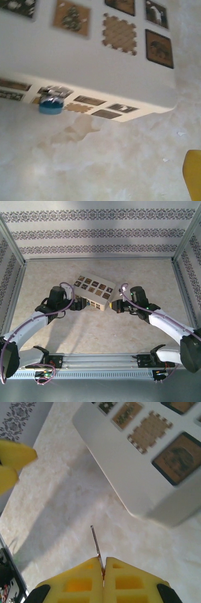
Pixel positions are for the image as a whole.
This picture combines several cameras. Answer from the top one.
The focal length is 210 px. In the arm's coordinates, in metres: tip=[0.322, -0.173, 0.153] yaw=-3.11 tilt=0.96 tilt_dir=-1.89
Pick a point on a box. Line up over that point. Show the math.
Box: pixel (45, 43)
Going straight down, the gripper lands at: (18, 169)
Offset right in the image: about -0.006 m, after correcting for the viewing angle (in raw pixels, the point is right of the landing spot)
Offset up in the image: about 0.092 m
Image right, in the arm's axes = (cos(yaw), sin(yaw)) = (cos(-3.11), sin(-3.11)) = (-1.000, -0.032)
Image up, in the arm's axes = (-sin(yaw), cos(yaw)) = (0.032, -1.000)
Move = offset right * image right + offset up * image up = -0.006 * (-1.000, -0.032) + 0.092 * (0.032, -1.000) = (0.009, -0.092) m
Goal = tip + move = (0.322, -0.173) + (0.009, -0.092) = (0.331, -0.265) m
Length of the move = sqrt(0.009^2 + (-0.092)^2) = 0.092 m
Lined up before moving (within 0.02 m)? 0.092 >= 0.02, so no
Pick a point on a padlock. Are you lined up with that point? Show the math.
Padlock: pixel (52, 102)
Going straight down, the gripper lands at: (18, 169)
Offset right in the image: about 0.019 m
Offset up in the image: about 0.061 m
Image right, in the arm's axes = (cos(yaw), sin(yaw)) = (cos(-3.11), sin(-3.11)) = (-1.000, -0.032)
Image up, in the arm's axes = (-sin(yaw), cos(yaw)) = (0.032, -1.000)
Move = offset right * image right + offset up * image up = 0.019 * (-1.000, -0.032) + 0.061 * (0.032, -1.000) = (-0.017, -0.062) m
Goal = tip + move = (0.322, -0.173) + (-0.017, -0.062) = (0.305, -0.235) m
Length of the move = sqrt((-0.017)^2 + (-0.062)^2) = 0.064 m
Lined up (within 0.02 m)? 0.064 >= 0.02, so no
